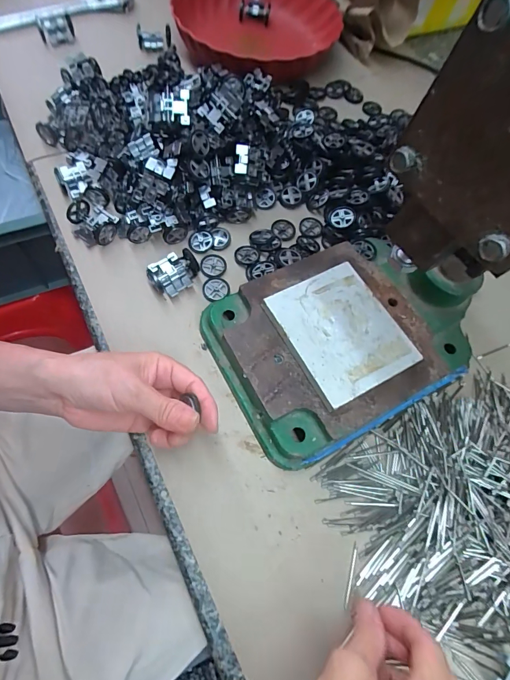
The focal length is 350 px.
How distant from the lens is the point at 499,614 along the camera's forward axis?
29.5 cm

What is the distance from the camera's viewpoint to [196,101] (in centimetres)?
38.4

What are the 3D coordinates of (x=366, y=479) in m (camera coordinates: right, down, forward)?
(0.089, 0.115, 0.316)

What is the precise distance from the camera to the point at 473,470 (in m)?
0.33

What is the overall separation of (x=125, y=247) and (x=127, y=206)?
4.8cm

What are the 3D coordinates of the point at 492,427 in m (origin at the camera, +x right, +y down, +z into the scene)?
(0.207, 0.076, 0.347)

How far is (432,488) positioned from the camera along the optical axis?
12.41 inches

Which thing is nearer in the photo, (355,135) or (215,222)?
(215,222)

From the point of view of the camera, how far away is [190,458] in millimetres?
299

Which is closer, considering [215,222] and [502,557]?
[502,557]

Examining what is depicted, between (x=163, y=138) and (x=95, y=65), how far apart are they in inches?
7.11

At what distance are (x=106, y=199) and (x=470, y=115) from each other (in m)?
0.34

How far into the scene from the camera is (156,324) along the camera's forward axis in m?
0.34

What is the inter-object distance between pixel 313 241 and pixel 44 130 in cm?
33.8

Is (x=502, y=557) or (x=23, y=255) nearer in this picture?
(x=502, y=557)

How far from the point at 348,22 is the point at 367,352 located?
1.702 ft

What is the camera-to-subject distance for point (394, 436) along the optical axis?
0.33 m

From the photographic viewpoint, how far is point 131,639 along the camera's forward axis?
14.86 inches

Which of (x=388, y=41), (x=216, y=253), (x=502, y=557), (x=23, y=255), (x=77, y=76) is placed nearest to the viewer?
(x=502, y=557)

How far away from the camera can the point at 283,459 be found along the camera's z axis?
0.30m

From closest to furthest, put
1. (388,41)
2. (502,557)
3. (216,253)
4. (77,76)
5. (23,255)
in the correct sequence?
(502,557), (216,253), (77,76), (23,255), (388,41)

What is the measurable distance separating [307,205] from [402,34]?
1.126 feet

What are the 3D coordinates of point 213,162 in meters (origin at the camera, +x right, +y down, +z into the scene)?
(-0.049, -0.199, 0.382)
